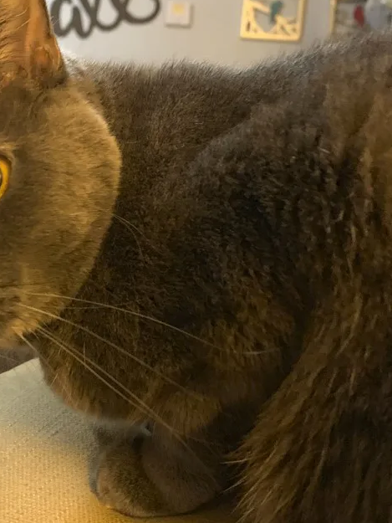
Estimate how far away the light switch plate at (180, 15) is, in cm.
317.6
